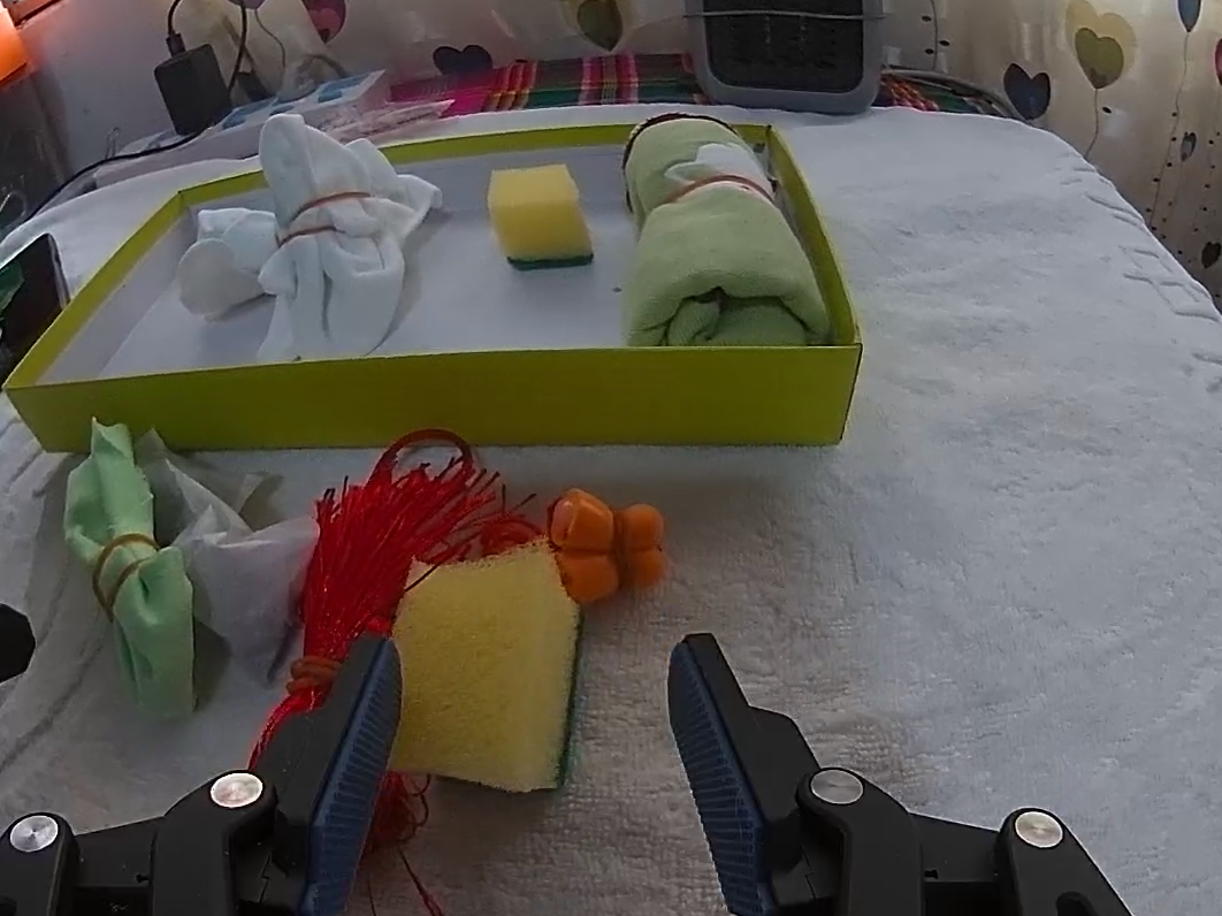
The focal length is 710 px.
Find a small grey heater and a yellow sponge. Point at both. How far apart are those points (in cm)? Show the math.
Small grey heater: at (781, 8), depth ≈ 32.2 cm
Yellow sponge: at (536, 215), depth ≈ 22.7 cm
Gap across the image ≈ 22.8 cm
Depth gap = 32.2 - 22.7 = 9.5 cm
Straight-line distance = √(gap across the image² + depth gap²) = √(22.8² + 9.5²) = 24.7 cm
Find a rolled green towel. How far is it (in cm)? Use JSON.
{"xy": [712, 256], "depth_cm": 16.7}
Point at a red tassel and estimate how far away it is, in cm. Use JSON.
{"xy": [396, 555], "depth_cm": 15.3}
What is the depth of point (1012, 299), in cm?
21.0
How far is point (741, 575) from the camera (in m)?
0.157
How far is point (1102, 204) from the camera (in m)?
0.250
